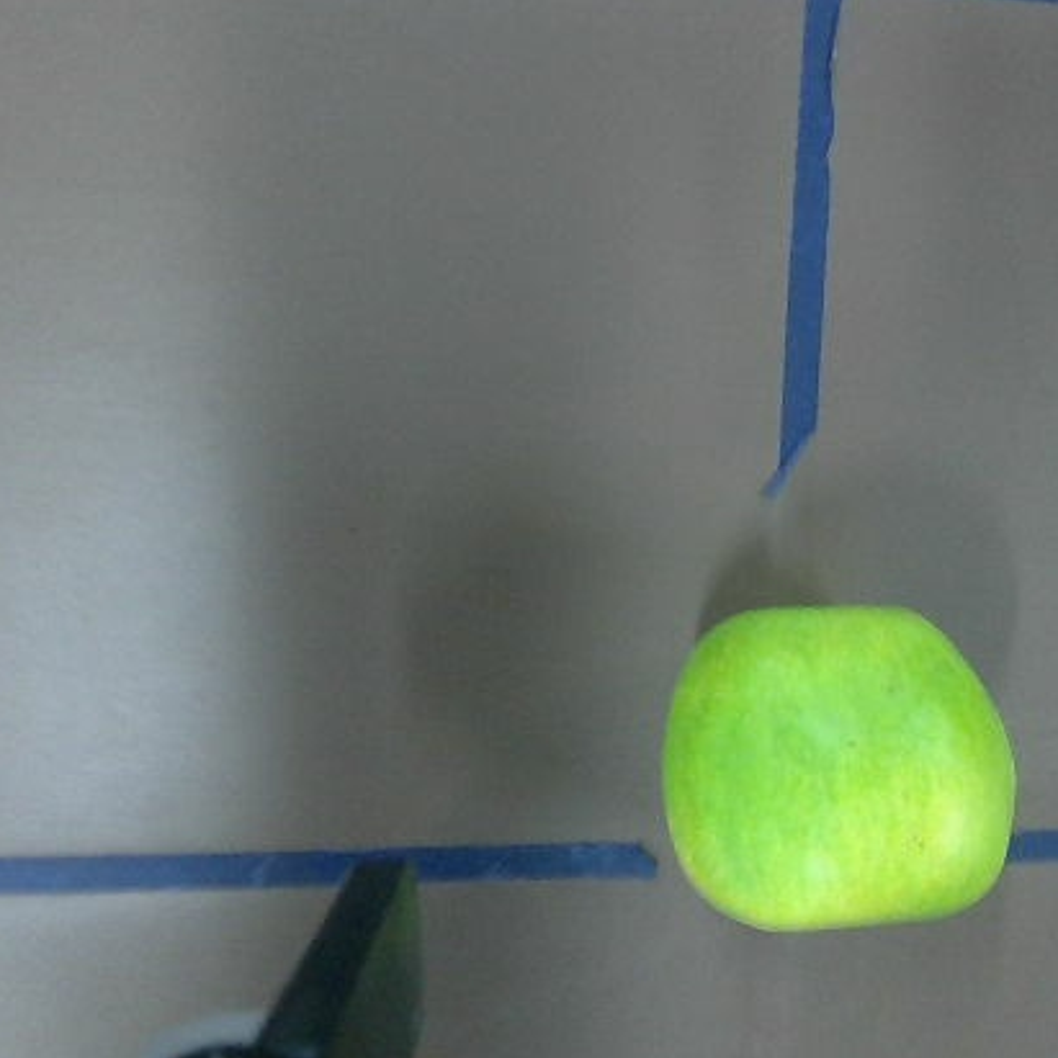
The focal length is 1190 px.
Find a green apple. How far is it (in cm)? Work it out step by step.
Position in the image: (837, 752)
Opposite edges: (665, 769), (1012, 769)
Size in pixels = 1012 - 665 = 347 px
Real size ≈ 7.9 cm
Distance = focal length · real size / size in pixels = 1190 · 7.9 / 347 = 27.1 cm
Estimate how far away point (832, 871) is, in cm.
25.6
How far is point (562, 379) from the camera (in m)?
0.303
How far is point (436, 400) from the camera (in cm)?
29.9
